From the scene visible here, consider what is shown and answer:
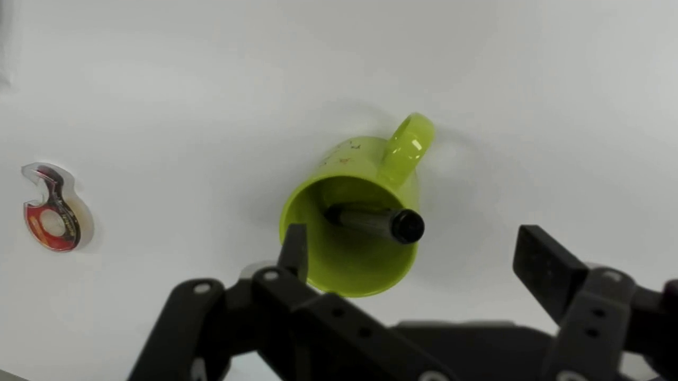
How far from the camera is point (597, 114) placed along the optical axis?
0.274 meters

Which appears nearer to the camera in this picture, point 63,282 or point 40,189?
point 40,189

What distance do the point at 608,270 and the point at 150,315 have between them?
45.2cm

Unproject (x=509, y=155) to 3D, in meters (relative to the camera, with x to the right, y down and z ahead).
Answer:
(0.127, -0.028, 0.296)

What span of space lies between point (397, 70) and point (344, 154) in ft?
0.267

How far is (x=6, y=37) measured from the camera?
34.1cm

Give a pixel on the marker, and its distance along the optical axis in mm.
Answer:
(368, 221), 250 mm

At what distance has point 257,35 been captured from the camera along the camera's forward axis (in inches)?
11.72

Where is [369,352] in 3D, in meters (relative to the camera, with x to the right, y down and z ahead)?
(0.006, 0.032, 0.078)

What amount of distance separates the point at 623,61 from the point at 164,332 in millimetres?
308

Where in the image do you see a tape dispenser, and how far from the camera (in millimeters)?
(53,211), 397 millimeters

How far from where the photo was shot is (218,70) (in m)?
0.314

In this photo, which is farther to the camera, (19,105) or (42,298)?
(42,298)

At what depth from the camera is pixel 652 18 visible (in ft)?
0.811

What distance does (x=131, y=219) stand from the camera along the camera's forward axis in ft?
1.280

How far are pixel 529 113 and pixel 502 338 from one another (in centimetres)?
23.2

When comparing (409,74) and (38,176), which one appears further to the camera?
(38,176)

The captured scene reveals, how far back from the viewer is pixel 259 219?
1.182ft

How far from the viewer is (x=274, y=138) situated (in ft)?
1.071
